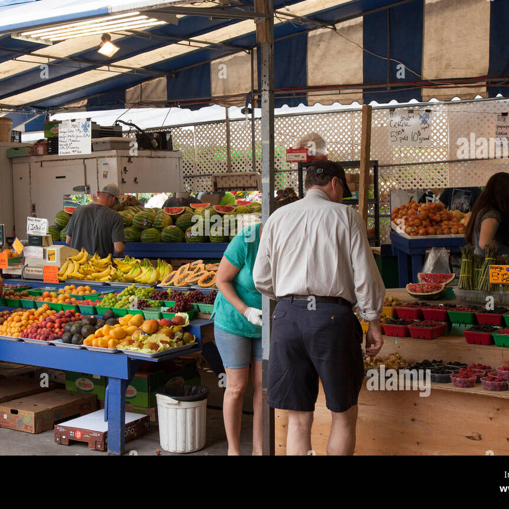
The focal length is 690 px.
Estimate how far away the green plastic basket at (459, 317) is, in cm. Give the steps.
Endpoints: (448, 316), (475, 318)
Physical size ≈ 17.0 cm
Apparent size = √((475 - 448)² + (318 - 316)²) = 27 px
Distance from the camera = focal length · physical size / apparent size = 690 · 17.0 / 27 = 434.4 cm
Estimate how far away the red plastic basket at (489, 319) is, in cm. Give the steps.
Endpoints: (476, 318), (503, 320)
Physical size ≈ 16.4 cm
Apparent size = √((503 - 476)² + (320 - 318)²) = 27 px
Distance from the camera = focal length · physical size / apparent size = 690 · 16.4 / 27 = 419.1 cm
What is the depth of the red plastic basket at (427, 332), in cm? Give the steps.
Endpoints: (408, 330), (446, 328)
Physical size ≈ 23.0 cm
Apparent size = √((446 - 408)² + (330 - 328)²) = 38 px
Distance from the camera = focal length · physical size / apparent size = 690 · 23.0 / 38 = 417.6 cm
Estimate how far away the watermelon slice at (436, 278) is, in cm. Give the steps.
Endpoints: (417, 277), (454, 278)
Physical size ≈ 27.3 cm
Apparent size = √((454 - 417)² + (278 - 277)²) = 37 px
Distance from the camera = focal length · physical size / apparent size = 690 · 27.3 / 37 = 509.1 cm
